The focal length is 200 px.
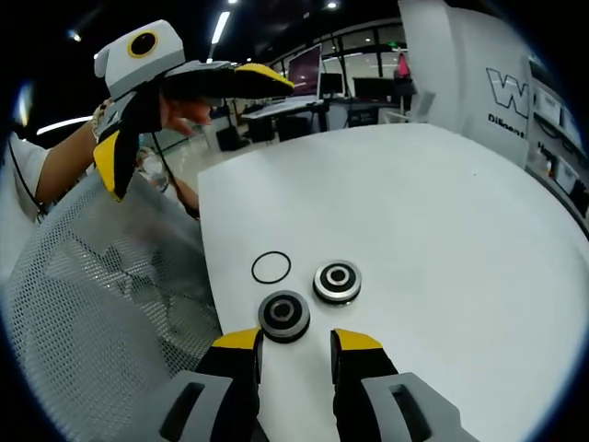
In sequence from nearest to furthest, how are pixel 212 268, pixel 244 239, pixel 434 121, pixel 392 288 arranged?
pixel 392 288
pixel 212 268
pixel 244 239
pixel 434 121

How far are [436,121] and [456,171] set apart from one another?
177.1 centimetres

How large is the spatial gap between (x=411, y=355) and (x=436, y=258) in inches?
4.66

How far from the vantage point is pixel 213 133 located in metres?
3.404

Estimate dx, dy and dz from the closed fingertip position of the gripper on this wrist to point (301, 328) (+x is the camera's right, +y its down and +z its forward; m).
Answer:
(-0.001, 0.012, 0.014)

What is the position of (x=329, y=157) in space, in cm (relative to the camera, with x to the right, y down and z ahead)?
(7.5, -17.9, 42.9)

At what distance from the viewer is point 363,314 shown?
0.508ft

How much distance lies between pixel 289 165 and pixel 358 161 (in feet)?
0.505

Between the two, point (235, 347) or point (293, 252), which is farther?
point (293, 252)

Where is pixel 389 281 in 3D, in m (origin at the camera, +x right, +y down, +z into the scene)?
(0.092, 0.048, 0.174)

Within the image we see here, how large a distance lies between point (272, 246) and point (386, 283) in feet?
0.446

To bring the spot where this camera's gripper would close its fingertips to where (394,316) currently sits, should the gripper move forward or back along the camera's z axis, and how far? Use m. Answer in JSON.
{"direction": "forward", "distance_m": 0.021}

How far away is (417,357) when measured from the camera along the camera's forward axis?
113mm

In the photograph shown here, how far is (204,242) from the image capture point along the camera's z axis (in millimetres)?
257

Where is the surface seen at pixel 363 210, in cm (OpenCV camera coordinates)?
(9.5, -3.2, 26.3)

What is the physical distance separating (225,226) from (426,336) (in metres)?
0.288

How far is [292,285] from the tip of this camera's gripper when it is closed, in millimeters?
64

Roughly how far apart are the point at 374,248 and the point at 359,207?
0.081 m

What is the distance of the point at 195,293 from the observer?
20.3 centimetres

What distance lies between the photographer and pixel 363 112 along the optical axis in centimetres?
180.6

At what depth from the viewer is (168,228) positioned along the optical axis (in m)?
0.239

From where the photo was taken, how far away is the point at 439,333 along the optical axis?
121 millimetres

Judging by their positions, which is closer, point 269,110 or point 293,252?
point 293,252

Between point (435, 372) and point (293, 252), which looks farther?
point (293, 252)

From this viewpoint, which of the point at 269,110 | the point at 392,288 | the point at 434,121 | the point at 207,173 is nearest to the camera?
the point at 392,288

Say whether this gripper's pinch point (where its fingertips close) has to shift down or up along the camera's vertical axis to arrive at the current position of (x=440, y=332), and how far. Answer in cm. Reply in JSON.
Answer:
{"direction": "down", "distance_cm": 2.7}

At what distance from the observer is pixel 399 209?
25.5cm
